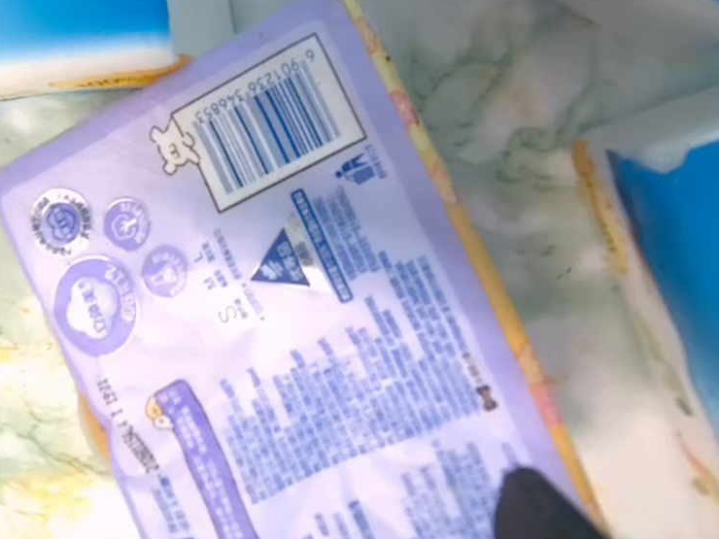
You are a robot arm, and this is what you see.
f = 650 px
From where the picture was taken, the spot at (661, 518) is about 8.8 inches away.
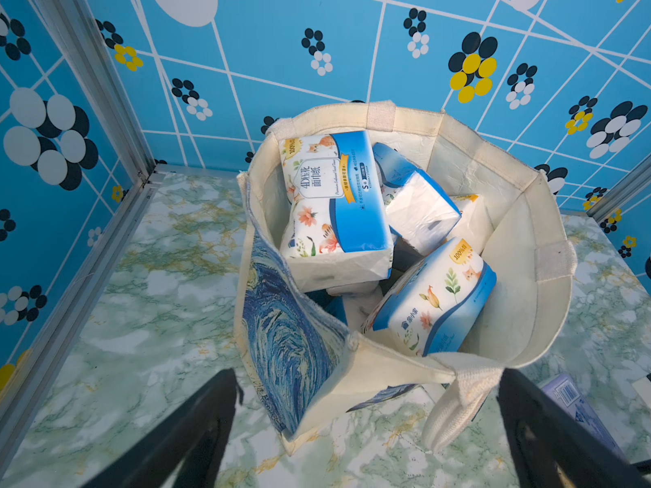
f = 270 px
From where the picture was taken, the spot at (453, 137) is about 13.3 inches away.
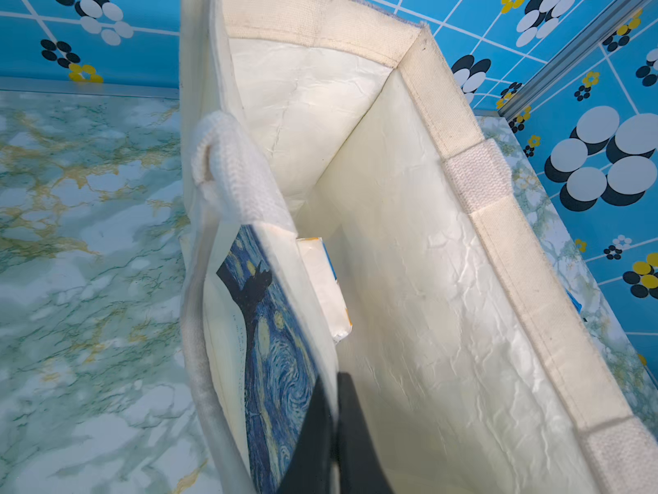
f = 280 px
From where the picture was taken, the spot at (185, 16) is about 4.7 inches away.
